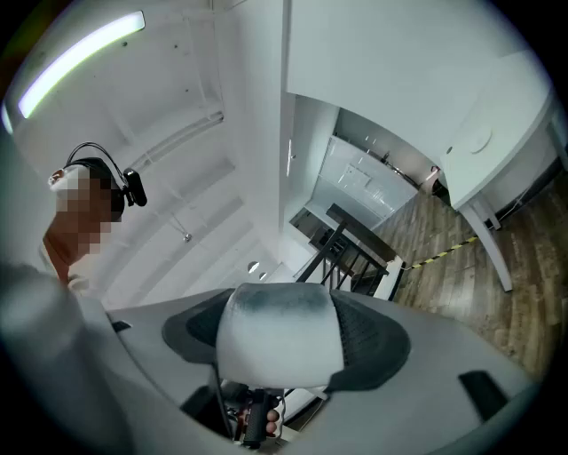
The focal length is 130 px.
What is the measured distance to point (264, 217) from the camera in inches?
152.66

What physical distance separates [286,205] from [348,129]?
123.59 inches

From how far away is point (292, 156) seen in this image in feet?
10.841

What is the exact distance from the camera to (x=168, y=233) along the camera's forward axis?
2.593 meters

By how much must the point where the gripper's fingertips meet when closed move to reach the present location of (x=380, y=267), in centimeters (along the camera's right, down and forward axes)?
(135.8, 50.8, 144.4)

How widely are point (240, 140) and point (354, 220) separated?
7.328 feet

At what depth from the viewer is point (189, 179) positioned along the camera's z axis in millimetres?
2318

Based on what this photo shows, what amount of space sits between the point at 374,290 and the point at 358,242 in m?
2.958

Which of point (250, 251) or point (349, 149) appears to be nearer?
point (349, 149)

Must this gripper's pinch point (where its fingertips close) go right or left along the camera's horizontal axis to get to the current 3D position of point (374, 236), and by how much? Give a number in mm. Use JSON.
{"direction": "right", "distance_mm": 1335}

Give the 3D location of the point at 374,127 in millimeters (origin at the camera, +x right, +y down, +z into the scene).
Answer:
(1960, -2069, 2129)

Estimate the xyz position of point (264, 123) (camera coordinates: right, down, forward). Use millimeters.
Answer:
(-215, -1295, 1471)

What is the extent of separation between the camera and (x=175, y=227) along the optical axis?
2.650 meters

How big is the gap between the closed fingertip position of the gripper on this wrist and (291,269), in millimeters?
7836

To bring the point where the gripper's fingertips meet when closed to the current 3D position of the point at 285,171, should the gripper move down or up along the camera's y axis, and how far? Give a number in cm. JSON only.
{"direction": "up", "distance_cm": 92.7}

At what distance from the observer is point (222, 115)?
176.3 cm

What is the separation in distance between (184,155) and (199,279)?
4409 mm

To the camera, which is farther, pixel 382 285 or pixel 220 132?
pixel 220 132

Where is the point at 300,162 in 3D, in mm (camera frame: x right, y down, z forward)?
(589, -1927, 3840)

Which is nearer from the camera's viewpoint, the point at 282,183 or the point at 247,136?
the point at 247,136

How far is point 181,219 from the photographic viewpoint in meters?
2.752

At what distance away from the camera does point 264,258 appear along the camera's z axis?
7.031 m

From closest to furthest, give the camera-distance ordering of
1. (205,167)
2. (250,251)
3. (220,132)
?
1. (220,132)
2. (205,167)
3. (250,251)

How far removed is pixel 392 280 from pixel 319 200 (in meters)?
3.845

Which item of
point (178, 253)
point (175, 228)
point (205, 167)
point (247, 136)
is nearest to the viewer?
point (247, 136)

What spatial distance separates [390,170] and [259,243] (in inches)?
230.32

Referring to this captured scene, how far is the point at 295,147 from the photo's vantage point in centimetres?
338.9
